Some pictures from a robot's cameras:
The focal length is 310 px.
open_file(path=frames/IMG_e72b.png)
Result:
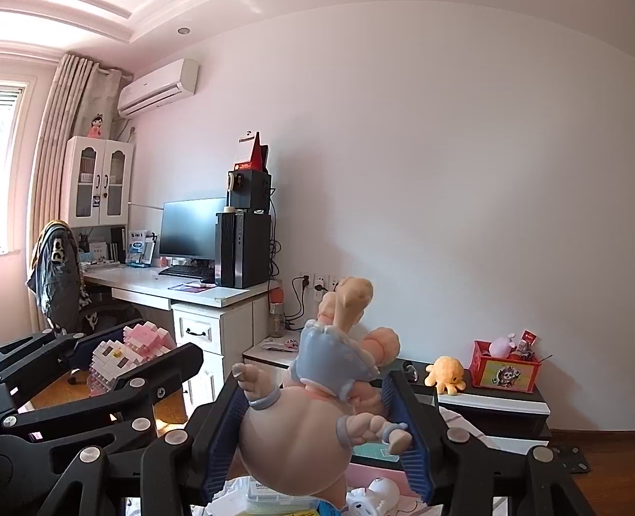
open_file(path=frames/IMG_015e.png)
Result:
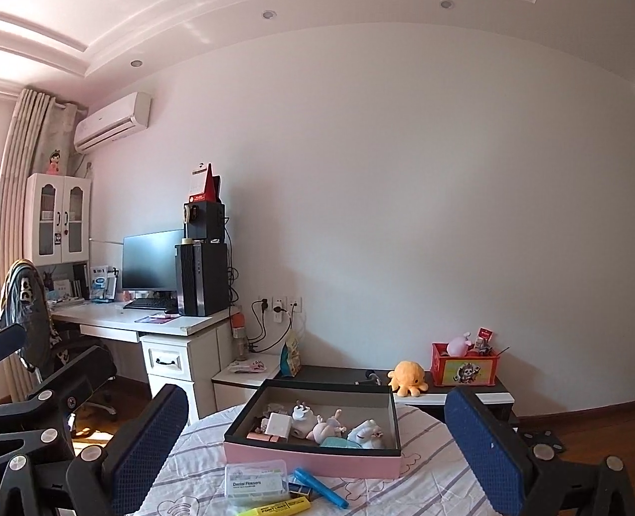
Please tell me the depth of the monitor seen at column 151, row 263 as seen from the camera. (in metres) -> 1.71
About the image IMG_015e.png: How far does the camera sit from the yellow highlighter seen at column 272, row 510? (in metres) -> 0.29
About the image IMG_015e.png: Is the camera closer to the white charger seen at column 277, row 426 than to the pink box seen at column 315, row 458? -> no
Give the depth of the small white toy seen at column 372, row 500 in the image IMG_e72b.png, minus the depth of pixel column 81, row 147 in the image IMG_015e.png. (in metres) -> -1.70
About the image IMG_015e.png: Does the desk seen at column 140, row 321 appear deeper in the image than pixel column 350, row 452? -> yes
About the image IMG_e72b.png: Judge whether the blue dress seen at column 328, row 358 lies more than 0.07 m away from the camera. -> yes
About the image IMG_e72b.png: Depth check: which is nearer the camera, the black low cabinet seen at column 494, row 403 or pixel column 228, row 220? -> black low cabinet seen at column 494, row 403
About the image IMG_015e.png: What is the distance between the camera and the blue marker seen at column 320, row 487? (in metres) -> 0.34
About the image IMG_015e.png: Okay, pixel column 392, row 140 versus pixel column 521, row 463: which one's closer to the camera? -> pixel column 521, row 463
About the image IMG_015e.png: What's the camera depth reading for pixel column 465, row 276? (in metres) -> 1.51
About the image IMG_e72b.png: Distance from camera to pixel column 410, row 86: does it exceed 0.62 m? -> yes
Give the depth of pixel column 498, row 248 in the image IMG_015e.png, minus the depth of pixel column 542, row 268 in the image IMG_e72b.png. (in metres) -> 0.21
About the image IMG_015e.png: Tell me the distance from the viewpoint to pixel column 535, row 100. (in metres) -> 1.40
